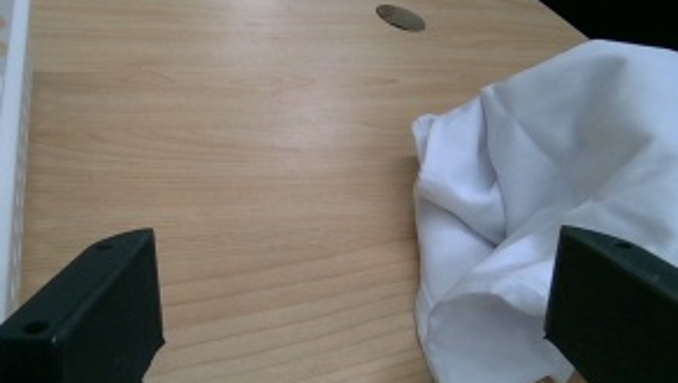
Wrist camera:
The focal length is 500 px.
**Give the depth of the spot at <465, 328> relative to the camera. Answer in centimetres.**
Approximately 18 centimetres.

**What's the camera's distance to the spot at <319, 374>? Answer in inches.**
Approximately 8 inches.

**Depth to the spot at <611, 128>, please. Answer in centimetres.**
Approximately 22 centimetres.

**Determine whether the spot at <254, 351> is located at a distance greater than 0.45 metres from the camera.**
No.

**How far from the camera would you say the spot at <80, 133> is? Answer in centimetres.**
Approximately 25 centimetres.

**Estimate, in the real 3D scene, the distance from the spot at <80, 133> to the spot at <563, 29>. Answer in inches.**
Approximately 22 inches.

